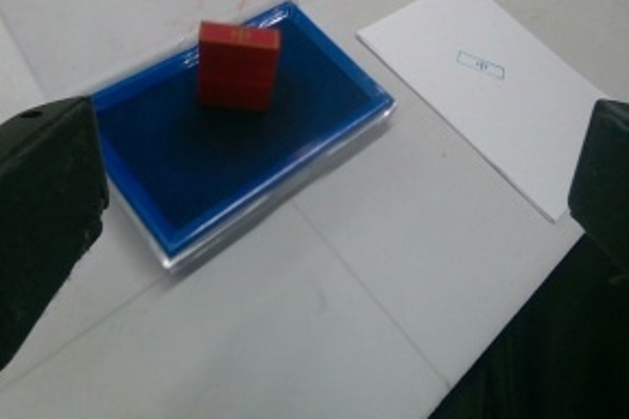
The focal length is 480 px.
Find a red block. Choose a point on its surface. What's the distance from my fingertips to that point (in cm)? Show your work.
Where the fingertips would meet: at (326, 136), depth ≈ 10.8 cm
Red block: at (239, 49), depth ≈ 19.5 cm
Ahead = object depth − fingertip depth = 19.5 − 10.8 = 8.7 cm
Right of the fingertips ≈ -3.2 cm
Down from the fingertips ≈ -4.0 cm
Total distance = √(ahead² + right² + down²) = √(8.7² + (-3.2)² + (-4.0)²) = 10.1 cm
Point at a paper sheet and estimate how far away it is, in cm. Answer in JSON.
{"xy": [481, 68], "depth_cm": 28.6}
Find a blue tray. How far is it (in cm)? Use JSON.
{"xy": [202, 160], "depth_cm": 20.5}
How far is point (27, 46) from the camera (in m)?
0.200
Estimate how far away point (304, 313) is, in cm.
19.5
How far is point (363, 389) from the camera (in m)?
0.184
